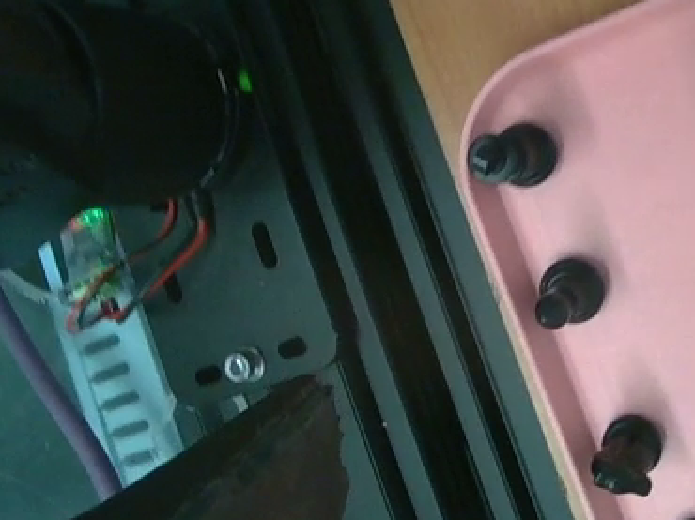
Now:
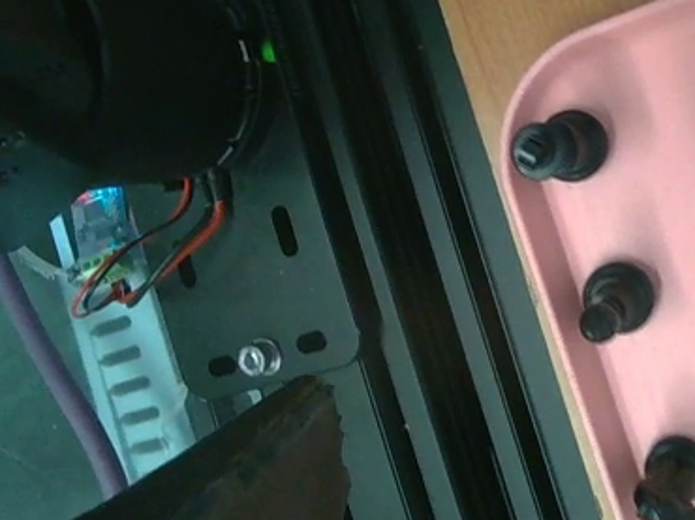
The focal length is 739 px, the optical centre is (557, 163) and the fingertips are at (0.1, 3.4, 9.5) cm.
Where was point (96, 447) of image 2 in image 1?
[92, 459]
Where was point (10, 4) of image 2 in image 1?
[21, 43]
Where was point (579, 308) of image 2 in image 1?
[536, 300]
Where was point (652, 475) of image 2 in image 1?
[608, 448]
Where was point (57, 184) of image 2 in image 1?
[58, 203]
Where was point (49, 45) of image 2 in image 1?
[55, 78]
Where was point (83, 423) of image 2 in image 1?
[78, 436]
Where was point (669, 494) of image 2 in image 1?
[623, 463]
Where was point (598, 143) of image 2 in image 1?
[548, 151]
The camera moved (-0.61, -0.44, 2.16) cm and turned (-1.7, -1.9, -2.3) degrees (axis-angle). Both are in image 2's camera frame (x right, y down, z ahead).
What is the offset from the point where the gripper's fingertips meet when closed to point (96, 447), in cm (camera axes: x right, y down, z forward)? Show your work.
Match in image 1: (92, 459)
Lens distortion: small
Corrected for the turn = (92, 459) rotated by (1.7, 1.9, 2.3) degrees = (120, 410)
Disparity in y = 410 - 447 = -37 px
Pixels from centre = 410 - 163 = 247 px
Depth = (focal length * move down - pixels from centre * move ahead) / disparity = (739 * (-0.44) - 247 * 2.16) / (-37) = (-325.16 - 533.52) / (-37) = -858.68 / (-37) = 23.2 cm
Right of the camera ≈ -14.7 cm
Down from the camera ≈ 9.1 cm
From the fingertips = (right, down, depth) - fingertips = (-14.7, 9.1, 23.2) - (0.1, 3.4, 9.5) = (-14.8, 5.7, 13.7) cm
Between the fingers? no
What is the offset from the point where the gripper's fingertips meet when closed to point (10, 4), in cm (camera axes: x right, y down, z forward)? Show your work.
Match in image 1: (21, 43)
Lens distortion: small
Corrected for the turn = (21, 43) rotated by (1.7, 1.9, 2.3) degrees = (60, 3)
Disparity in x = 60 - 10 = 50 px
Pixels from centre = 60 - 557 = -497 px
Depth = (focal length * move right - pixels from centre * move ahead) / disparity = (739 * (-0.61) - (-497) * 2.16) / 50 = (-450.79 - (-1073.52)) / 50 = 622.73 / 50 = 12.5 cm
Right of the camera = (x - centre x) * depth / focal length = (10 - 557) * 12.5 / 739 = -9.3 cm
Down from the camera = (y - centre y) * depth / focal length = (4 - 163) * 12.5 / 739 = -2.7 cm
From the fingertips = (right, down, depth) - fingertips = (-9.3, -2.7, 12.5) - (0.1, 3.4, 9.5) = (-9.4, -6.1, 3.0) cm
Between the fingers? no
